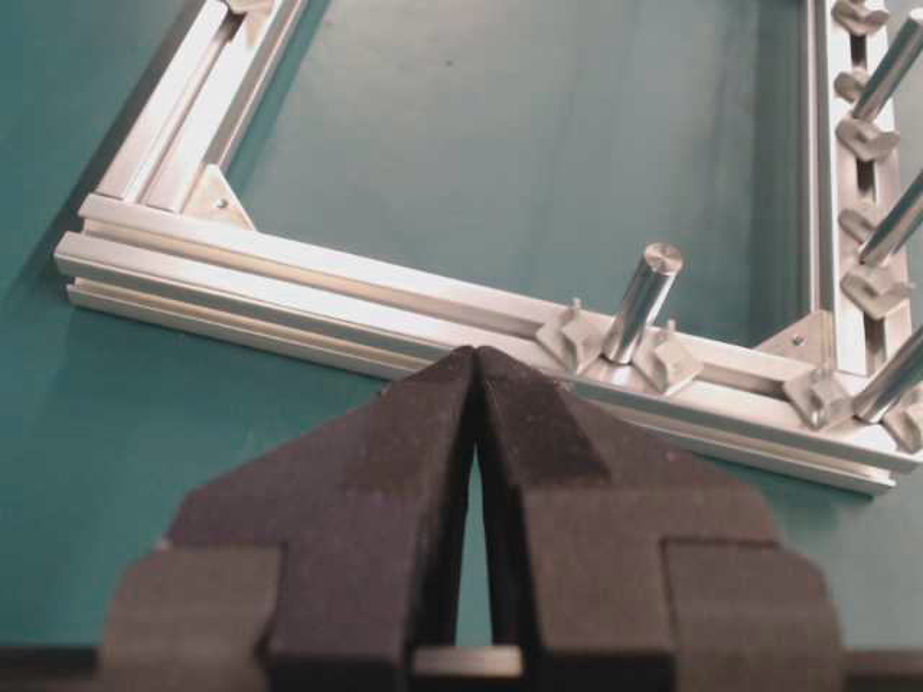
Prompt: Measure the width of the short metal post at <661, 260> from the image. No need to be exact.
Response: 12 millimetres.

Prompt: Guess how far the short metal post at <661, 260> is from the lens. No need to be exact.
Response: 276 millimetres.

